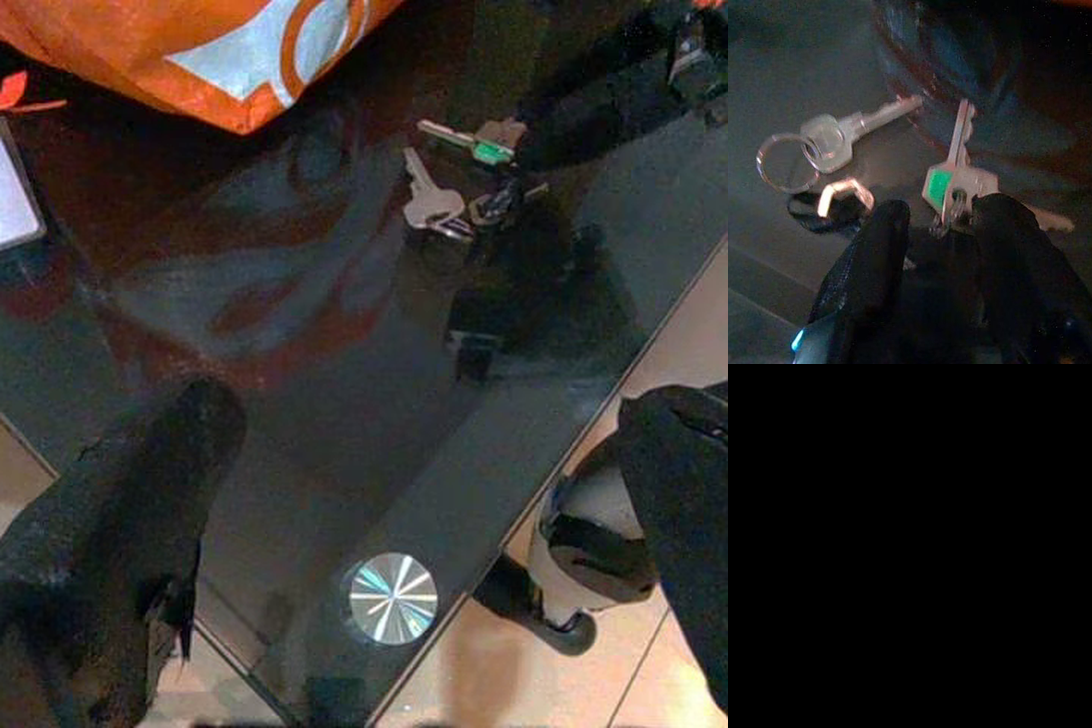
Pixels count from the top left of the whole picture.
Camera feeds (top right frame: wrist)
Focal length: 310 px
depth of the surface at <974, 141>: 5.5 in.
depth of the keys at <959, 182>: 4.6 in.
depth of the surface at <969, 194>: 4.5 in.
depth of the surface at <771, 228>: 5.1 in.
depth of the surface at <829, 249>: 4.9 in.
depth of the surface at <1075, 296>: 2.4 in.
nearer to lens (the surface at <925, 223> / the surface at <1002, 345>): The surface at <1002, 345>.
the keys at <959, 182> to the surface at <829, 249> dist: 2.3 in.
